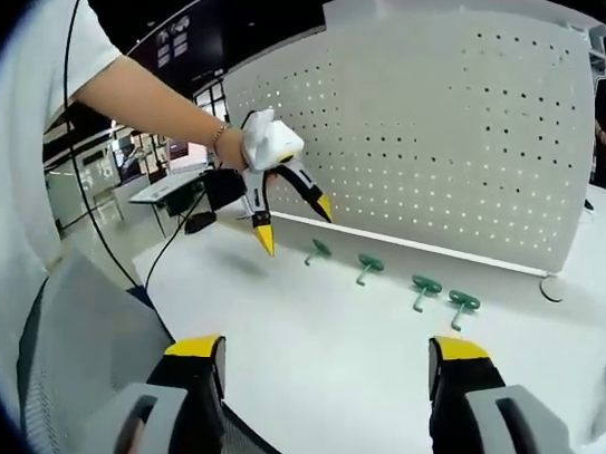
> how much deeper in the frame is the table seen at (x=320, y=324) than pixel (x=200, y=384)
A rough figure will do.
8 inches.
> how much further back is pixel (x=180, y=308) compared to pixel (x=505, y=131)
A rough figure will do.
5 inches.
> Give the depth of pixel (x=307, y=87) relative to the camera. A rough figure will do.
14 inches.
> Tell me if pixel (x=423, y=126) is beyond 5 inches from the camera. (Y/N)
Y.
> Distance of pixel (x=175, y=299) from the lens? A rough figure will do.
14 inches.
> What depth would a depth sensor at the camera report for pixel (x=432, y=160)? A rough figure will do.
11 inches.
